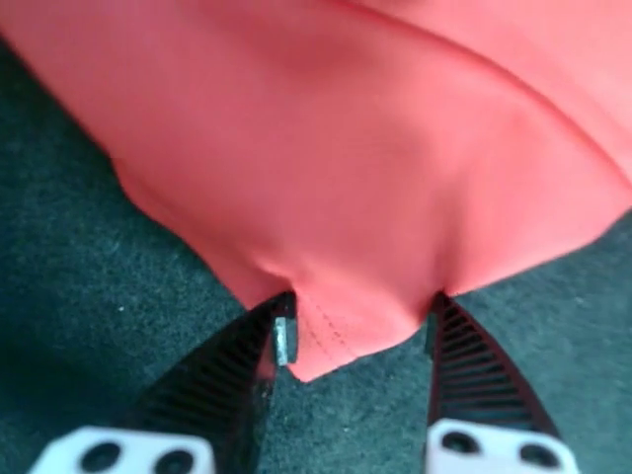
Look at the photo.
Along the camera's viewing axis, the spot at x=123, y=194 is 4.7 inches out.
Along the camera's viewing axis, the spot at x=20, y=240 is 5.0 inches out.
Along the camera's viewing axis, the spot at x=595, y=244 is 4.6 inches out.
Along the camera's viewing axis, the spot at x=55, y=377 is 5.7 inches out.
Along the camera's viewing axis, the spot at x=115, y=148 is 4.5 inches out.
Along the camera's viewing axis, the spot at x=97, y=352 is 5.5 inches out.
